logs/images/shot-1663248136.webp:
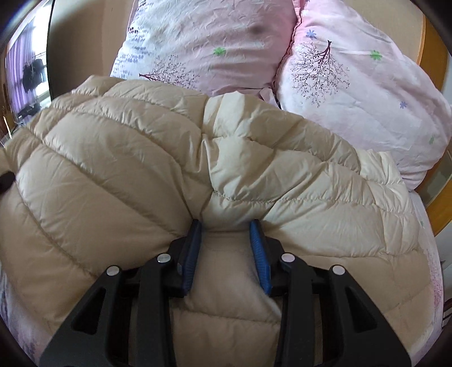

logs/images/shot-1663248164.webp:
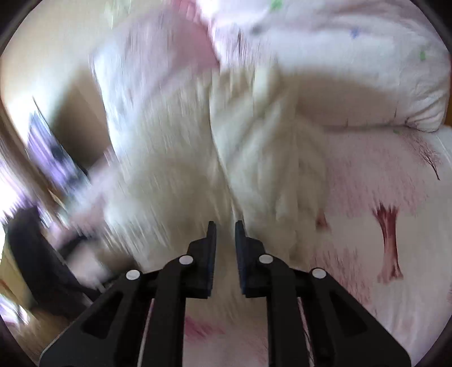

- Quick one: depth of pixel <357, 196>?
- 0.208m
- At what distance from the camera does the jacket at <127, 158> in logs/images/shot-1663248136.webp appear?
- 0.103m
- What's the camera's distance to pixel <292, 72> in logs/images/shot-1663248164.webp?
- 0.234m
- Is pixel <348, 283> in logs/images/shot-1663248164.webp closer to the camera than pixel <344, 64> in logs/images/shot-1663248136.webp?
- yes
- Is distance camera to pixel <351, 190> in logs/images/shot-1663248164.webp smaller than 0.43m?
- yes
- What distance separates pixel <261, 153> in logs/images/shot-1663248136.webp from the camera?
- 0.116m
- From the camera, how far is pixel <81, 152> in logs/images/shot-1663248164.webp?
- 0.675m
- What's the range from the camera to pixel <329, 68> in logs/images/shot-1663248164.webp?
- 0.193m
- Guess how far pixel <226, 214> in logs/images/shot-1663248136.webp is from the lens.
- 0.115m
